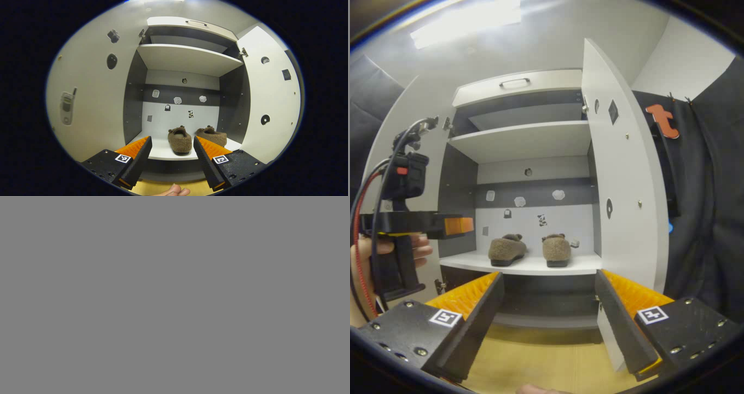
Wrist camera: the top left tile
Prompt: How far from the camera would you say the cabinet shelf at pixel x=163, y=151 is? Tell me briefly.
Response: 267 mm or so.

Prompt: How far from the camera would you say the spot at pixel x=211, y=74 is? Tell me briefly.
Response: 491 mm or so.

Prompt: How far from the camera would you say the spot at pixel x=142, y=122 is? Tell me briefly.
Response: 477 mm or so.

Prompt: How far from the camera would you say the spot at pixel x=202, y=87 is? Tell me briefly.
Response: 501 mm or so.

